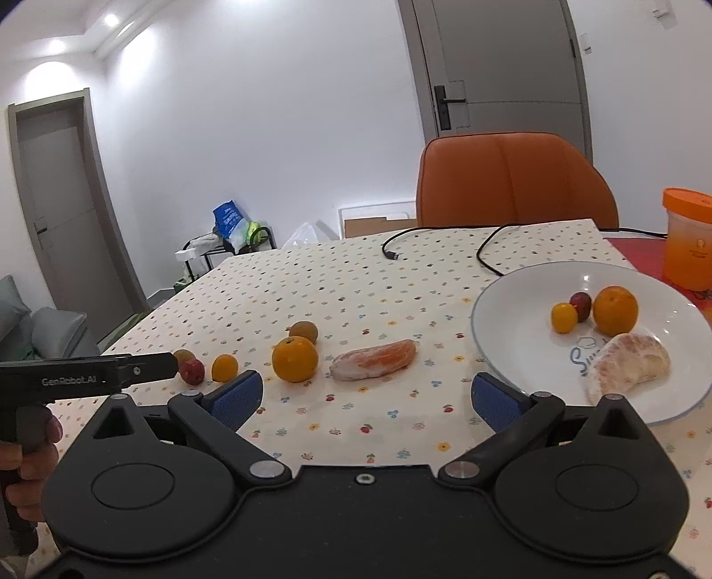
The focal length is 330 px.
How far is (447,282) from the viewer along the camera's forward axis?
378 millimetres

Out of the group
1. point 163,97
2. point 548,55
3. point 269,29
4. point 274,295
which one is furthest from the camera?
point 163,97

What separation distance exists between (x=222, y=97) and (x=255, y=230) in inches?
35.32

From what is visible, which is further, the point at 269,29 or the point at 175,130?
the point at 175,130

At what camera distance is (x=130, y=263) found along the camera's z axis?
2.263 meters

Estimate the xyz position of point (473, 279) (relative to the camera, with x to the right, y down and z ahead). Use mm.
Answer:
(124, -17, 370)

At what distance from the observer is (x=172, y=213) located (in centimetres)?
213.2

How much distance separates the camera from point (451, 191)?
595mm

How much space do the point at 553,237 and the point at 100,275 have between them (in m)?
2.912

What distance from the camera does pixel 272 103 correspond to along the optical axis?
1.625 metres

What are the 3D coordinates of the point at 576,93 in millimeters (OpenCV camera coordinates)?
(1058, -1007, 1189)

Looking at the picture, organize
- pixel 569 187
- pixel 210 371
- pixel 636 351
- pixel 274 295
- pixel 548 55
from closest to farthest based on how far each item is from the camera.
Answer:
pixel 636 351 < pixel 210 371 < pixel 274 295 < pixel 569 187 < pixel 548 55

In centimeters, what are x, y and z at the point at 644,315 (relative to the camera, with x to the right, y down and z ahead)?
(24.6, 1.9, 21.6)

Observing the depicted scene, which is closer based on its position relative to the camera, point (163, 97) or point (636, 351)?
point (636, 351)

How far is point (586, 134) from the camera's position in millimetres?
1270

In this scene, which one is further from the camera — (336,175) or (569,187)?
(336,175)

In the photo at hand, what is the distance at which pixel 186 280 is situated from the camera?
2.135m

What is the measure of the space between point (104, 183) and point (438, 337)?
9.378 feet

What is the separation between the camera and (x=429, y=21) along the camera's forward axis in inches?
47.98

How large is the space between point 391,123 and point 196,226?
59.83 inches

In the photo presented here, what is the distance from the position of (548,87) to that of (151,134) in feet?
8.408

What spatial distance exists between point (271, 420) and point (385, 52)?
68.79 inches

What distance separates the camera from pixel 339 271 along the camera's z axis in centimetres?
46.7
